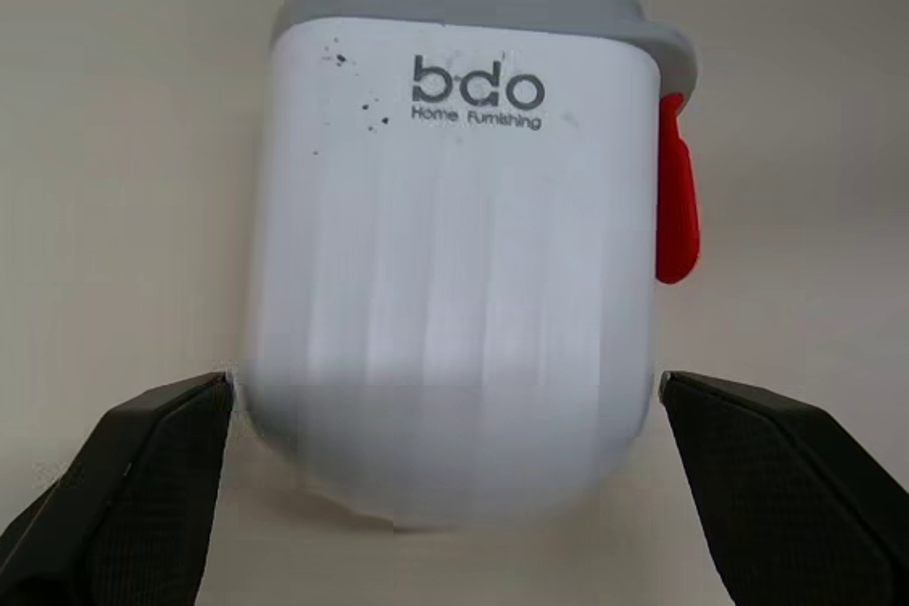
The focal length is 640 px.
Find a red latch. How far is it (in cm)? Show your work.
Location: (676, 190)
Opposite edges: (678, 94), (678, 282)
Apparent span = 282 - 94 = 188 px
Real span ≈ 3.1 cm
Distance = focal length * real span / apparent span = 640 * 3.1 / 188 = 10.6 cm
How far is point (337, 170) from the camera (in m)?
0.089
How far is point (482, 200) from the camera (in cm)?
8.9
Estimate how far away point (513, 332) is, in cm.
8.6
